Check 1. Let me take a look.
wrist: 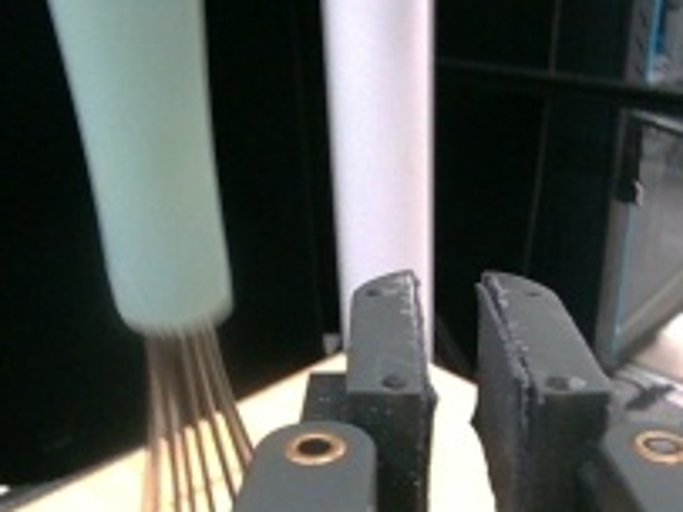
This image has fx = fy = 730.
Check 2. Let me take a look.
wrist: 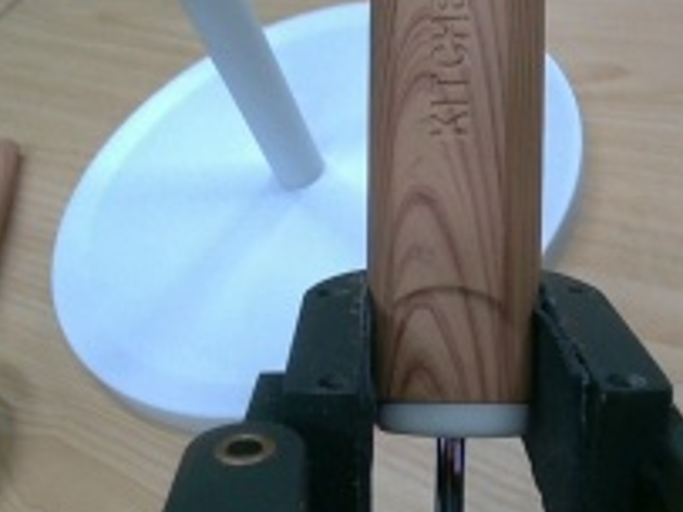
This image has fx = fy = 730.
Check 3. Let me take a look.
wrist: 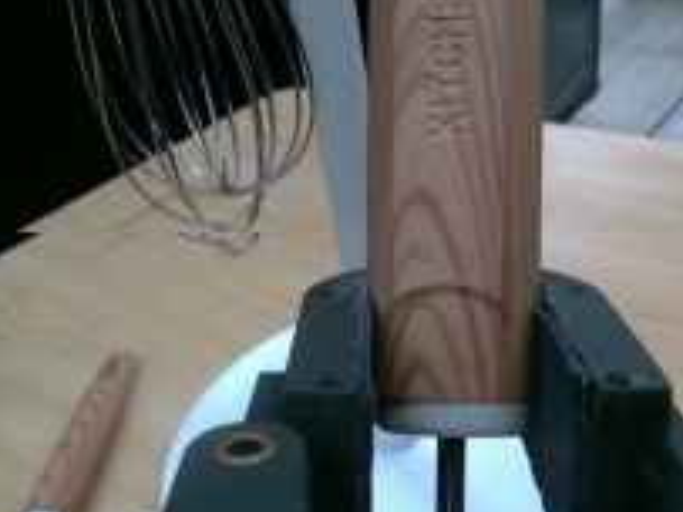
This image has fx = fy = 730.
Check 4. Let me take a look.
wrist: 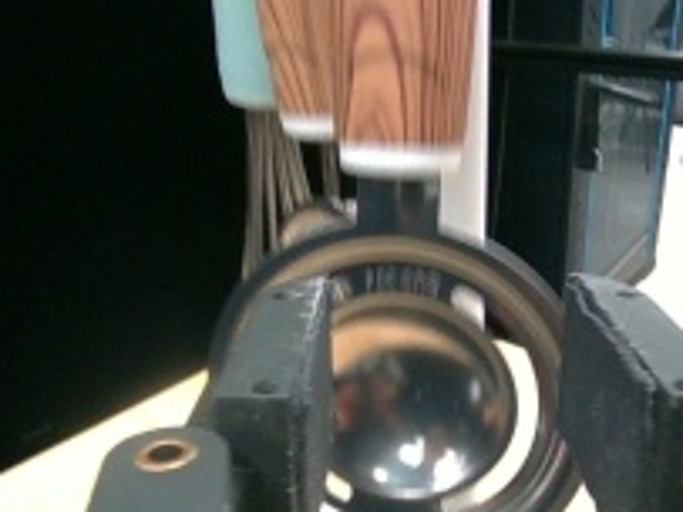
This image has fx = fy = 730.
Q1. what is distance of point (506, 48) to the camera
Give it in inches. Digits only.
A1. 50.3

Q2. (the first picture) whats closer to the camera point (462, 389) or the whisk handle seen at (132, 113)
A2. whisk handle seen at (132, 113)

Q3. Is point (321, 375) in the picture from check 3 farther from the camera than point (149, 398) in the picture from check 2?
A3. No.

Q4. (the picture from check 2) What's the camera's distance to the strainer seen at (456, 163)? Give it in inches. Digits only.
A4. 3.8

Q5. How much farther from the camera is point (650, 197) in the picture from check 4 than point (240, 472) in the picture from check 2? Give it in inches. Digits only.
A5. 76.7

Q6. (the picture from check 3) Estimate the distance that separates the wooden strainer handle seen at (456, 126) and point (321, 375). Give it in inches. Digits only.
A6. 1.5

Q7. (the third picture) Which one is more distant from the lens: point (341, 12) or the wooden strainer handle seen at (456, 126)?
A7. point (341, 12)

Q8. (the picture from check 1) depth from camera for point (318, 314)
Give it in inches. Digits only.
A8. 63.2

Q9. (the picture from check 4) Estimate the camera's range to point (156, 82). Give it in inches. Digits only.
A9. 50.3

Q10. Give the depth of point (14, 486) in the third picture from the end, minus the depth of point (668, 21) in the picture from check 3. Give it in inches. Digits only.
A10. -95.1

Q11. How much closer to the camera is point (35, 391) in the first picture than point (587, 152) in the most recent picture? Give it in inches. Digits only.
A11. 10.7

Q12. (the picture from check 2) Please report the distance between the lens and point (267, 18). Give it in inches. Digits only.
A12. 15.2

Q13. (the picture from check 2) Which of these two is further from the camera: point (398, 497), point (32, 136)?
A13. point (32, 136)

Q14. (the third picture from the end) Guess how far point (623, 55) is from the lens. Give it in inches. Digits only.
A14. 11.2

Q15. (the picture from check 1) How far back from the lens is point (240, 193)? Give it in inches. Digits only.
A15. 54.5

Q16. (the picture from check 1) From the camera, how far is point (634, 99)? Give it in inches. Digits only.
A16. 43.8

